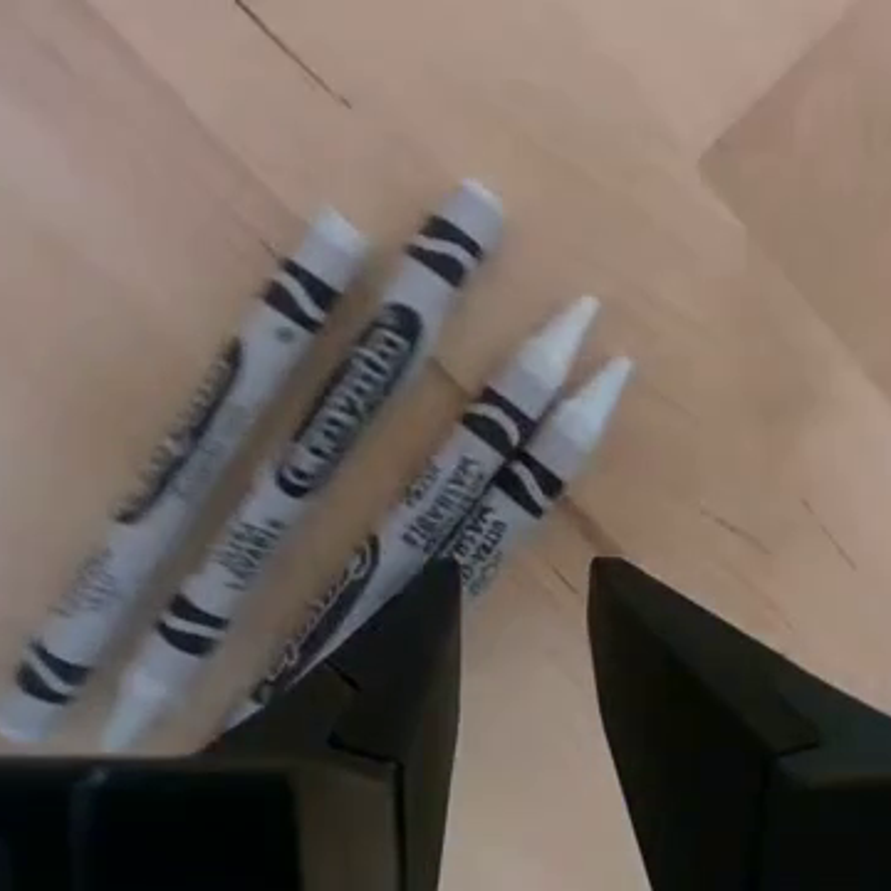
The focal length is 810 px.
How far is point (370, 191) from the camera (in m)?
0.110
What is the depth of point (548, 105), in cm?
11.1
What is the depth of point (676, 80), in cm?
11.3
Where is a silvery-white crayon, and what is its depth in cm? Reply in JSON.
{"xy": [261, 355], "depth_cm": 10.9}
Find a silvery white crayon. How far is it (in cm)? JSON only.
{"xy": [498, 421], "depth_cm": 11.1}
